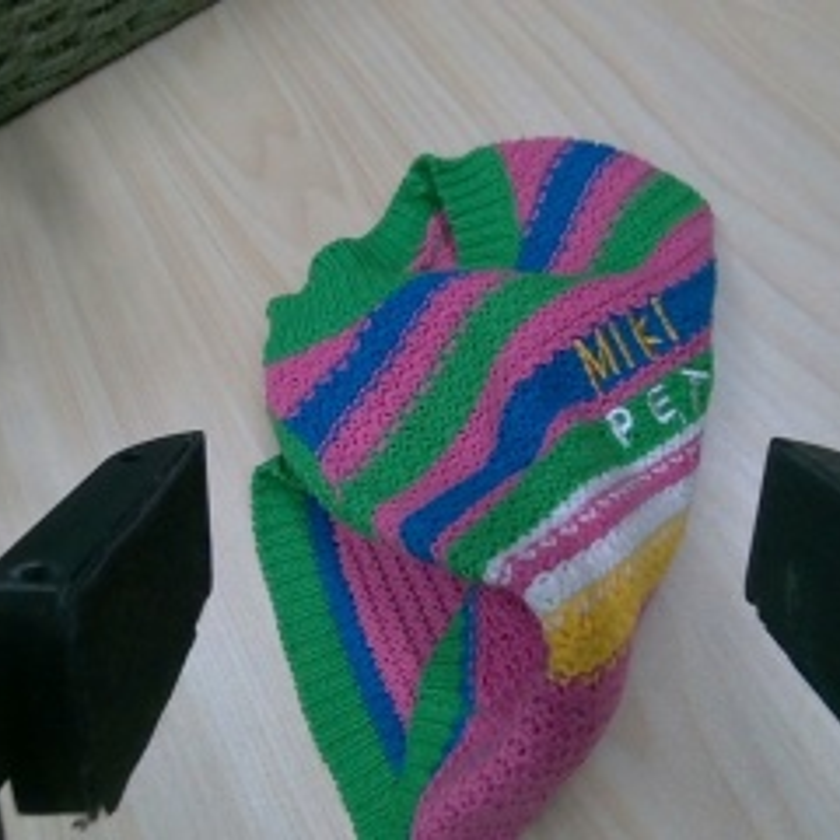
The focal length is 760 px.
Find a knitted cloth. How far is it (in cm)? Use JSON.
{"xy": [491, 337], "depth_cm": 20.2}
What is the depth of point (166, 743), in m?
0.22
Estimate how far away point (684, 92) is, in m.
0.27
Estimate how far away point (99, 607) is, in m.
0.07
